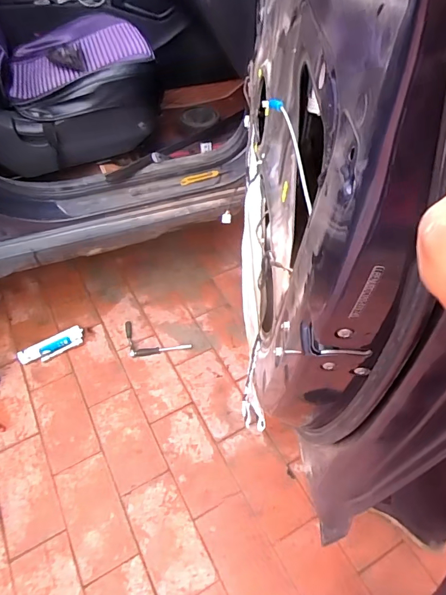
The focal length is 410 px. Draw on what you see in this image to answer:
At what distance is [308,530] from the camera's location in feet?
3.522

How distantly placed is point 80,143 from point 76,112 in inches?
3.77

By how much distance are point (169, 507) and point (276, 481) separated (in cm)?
30.5

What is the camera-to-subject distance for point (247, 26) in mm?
1172

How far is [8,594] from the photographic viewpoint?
3.377 feet

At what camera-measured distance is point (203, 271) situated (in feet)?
5.418

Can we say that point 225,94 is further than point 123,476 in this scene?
Yes

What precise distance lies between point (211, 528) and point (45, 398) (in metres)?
0.670

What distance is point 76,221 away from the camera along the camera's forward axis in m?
1.247

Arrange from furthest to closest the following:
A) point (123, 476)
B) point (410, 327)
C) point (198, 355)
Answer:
point (198, 355)
point (123, 476)
point (410, 327)

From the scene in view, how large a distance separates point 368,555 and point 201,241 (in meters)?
1.217

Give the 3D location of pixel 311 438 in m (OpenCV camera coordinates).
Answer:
(0.128, 0.204, 0.591)

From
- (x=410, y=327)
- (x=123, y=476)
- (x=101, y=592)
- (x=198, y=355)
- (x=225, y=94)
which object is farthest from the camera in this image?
(x=225, y=94)

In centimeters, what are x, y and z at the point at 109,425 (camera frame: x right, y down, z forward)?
(-35.9, 40.4, 128.6)

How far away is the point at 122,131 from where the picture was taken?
4.254ft

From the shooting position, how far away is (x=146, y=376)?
4.536 feet

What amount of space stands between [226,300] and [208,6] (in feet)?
3.024

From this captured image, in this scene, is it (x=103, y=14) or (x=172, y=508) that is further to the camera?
(x=103, y=14)

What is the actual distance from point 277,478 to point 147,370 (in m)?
0.544

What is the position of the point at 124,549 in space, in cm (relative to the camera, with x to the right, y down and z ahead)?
(-26.1, 66.5, 107.7)

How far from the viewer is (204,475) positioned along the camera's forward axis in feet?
3.875

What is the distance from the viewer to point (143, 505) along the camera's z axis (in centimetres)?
114.0

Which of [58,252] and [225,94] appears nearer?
[58,252]
